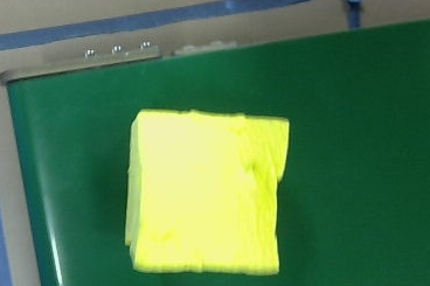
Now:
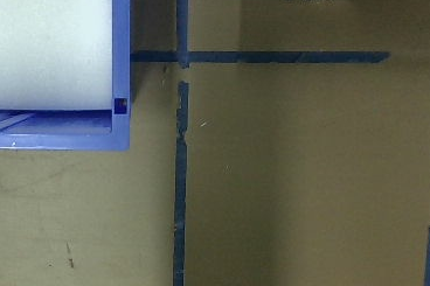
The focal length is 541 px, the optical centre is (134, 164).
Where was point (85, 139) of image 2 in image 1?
out of view
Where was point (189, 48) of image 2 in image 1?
out of view
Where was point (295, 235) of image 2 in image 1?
out of view
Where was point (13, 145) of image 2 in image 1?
out of view
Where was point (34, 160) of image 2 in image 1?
out of view
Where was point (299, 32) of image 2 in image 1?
out of view
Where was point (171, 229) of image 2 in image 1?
out of view
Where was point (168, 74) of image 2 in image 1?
out of view
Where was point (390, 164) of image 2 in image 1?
out of view
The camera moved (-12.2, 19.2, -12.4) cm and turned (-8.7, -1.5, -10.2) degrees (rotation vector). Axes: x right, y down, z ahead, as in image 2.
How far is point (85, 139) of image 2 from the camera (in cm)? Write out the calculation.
Same point in image 1: out of view, so can't triangulate
Estimated depth ≈ 35.6 cm
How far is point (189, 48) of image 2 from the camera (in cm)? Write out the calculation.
Same point in image 1: out of view, so can't triangulate
Estimated depth ≈ 48.2 cm
